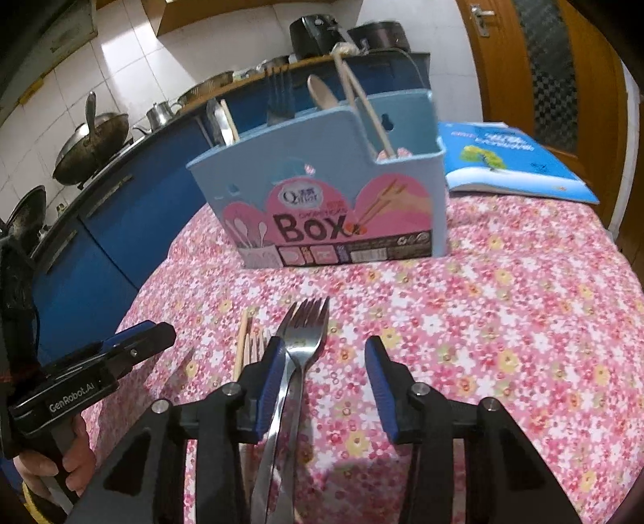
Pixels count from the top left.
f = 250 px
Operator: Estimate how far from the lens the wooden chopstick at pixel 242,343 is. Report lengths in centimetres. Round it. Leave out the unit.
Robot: 16
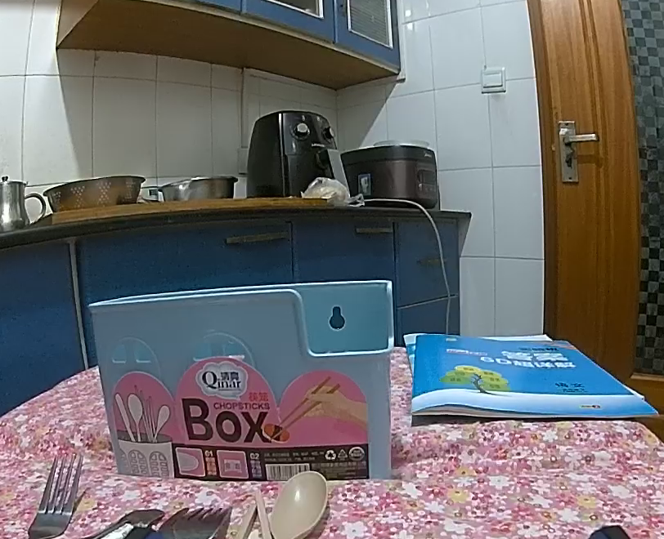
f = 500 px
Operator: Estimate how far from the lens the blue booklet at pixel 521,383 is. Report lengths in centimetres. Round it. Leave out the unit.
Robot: 40
